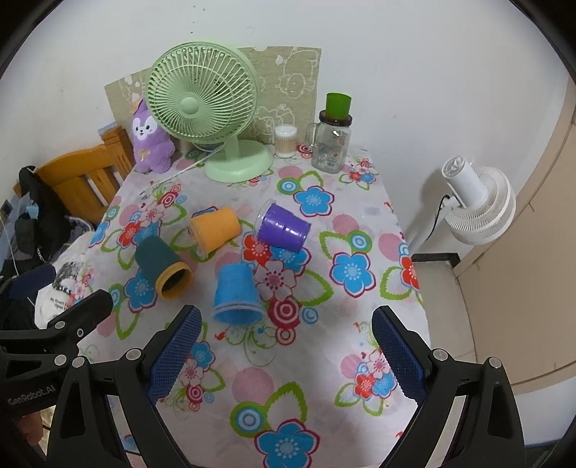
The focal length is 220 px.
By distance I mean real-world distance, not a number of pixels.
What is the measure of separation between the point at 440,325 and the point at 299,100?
4.274ft

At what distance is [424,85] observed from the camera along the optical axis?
398mm

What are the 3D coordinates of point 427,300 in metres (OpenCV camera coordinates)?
(0.826, 0.320, 1.080)

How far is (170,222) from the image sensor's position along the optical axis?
420 millimetres

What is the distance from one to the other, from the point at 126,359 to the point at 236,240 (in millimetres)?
340

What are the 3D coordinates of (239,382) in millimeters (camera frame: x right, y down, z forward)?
(-65, 189, 262)

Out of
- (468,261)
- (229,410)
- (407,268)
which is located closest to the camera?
(229,410)

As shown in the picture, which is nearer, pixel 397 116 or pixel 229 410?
pixel 229 410

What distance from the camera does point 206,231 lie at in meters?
0.331

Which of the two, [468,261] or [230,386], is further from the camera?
[468,261]

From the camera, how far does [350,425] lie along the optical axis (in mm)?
223

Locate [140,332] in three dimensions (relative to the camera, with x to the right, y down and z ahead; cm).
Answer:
(-24.3, 14.4, 29.0)

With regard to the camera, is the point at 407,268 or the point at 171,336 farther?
the point at 407,268

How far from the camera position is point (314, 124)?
535 millimetres

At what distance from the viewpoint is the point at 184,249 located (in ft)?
1.255

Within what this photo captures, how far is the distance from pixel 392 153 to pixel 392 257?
0.414m

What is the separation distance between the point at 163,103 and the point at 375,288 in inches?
19.11

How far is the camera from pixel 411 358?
0.068m

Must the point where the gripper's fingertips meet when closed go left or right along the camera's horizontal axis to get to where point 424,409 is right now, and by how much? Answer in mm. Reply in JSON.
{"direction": "right", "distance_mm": 40}

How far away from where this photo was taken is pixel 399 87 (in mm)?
422

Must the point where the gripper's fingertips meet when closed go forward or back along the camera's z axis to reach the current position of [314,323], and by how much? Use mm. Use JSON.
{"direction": "forward", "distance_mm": 184}

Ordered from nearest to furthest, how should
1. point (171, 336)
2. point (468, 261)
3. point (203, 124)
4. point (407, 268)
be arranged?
point (171, 336), point (203, 124), point (407, 268), point (468, 261)

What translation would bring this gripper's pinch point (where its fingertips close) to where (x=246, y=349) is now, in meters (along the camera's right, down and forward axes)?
(-0.059, 0.111, 0.161)

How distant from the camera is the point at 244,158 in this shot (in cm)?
50.2

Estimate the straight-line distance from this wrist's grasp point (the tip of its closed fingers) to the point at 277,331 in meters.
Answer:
0.198

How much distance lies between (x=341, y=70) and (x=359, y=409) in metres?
0.684

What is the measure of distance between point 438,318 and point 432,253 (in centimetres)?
40.2
